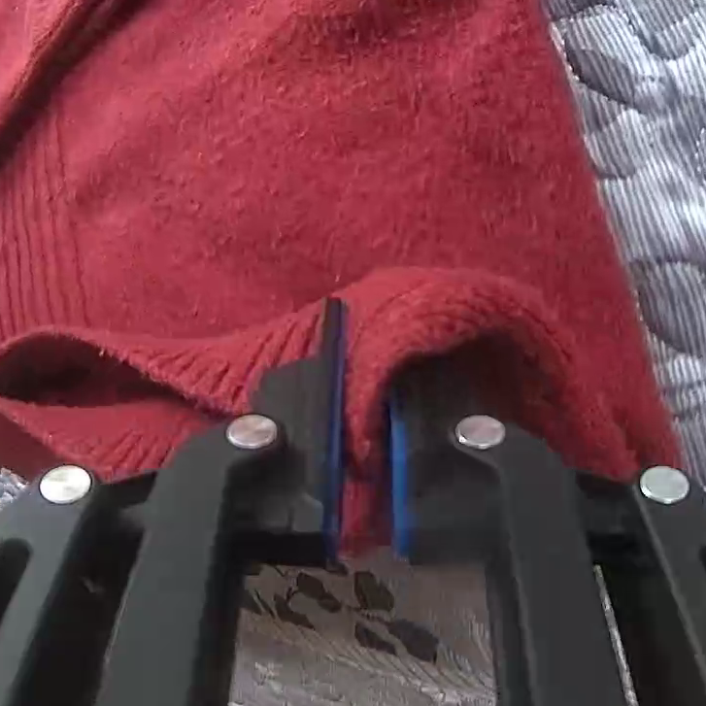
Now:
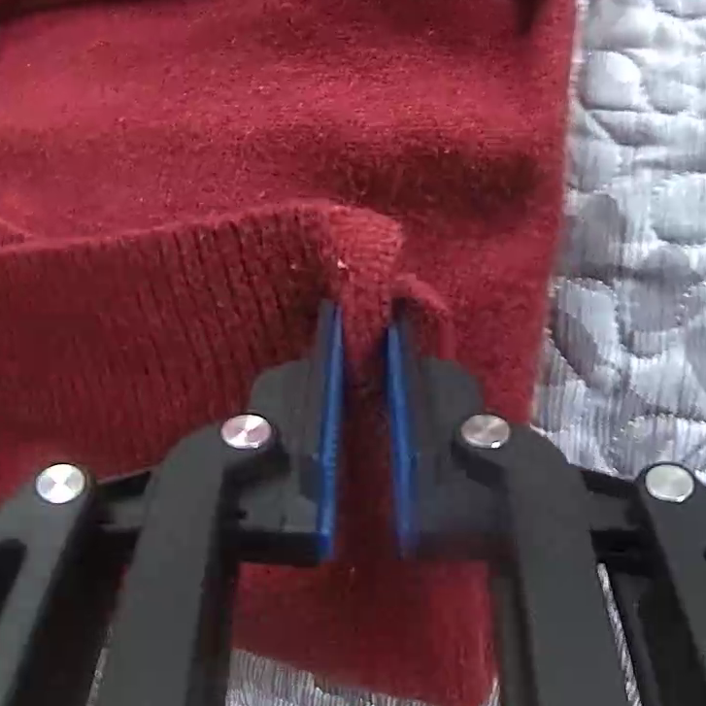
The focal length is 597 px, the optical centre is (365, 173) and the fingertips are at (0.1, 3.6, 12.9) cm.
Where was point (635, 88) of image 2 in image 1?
out of view
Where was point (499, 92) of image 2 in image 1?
out of view
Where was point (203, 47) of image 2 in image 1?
[200, 5]
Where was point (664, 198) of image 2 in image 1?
out of view
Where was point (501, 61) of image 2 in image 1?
out of view
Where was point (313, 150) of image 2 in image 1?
[304, 28]
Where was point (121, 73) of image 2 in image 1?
[151, 64]
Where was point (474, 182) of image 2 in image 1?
out of view
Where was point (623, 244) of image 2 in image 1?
out of view
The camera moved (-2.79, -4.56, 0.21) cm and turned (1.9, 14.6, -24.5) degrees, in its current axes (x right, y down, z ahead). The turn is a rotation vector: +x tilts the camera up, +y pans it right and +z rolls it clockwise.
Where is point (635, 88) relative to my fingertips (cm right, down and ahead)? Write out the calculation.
Match in image 1: out of view, so can't triangulate
Depth ≈ 14.9 cm
Right of the camera ≈ 7.3 cm
Down from the camera ≈ -2.3 cm
Offset = (right, down, depth) − fingertips = (7.3, -2.3, 14.9) − (0.1, 3.6, 12.9) = (7.2, -5.9, 2.0) cm
Between the fingers? no
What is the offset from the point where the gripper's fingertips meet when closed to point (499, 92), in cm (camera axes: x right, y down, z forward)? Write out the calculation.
Match in image 1: out of view, so can't triangulate
Depth ≈ 15.4 cm
Right of the camera = (x − centre x) × depth / focal length = (499 − 365) × 15.4 / 597 = 3.5 cm
Down from the camera = (y − centre y) × depth / focal length = (92 − 173) × 15.4 / 597 = -2.1 cm
Offset = (right, down, depth) − fingertips = (3.5, -2.1, 15.4) − (0.1, 3.6, 12.9) = (3.4, -5.7, 2.5) cm
Between the fingers? no
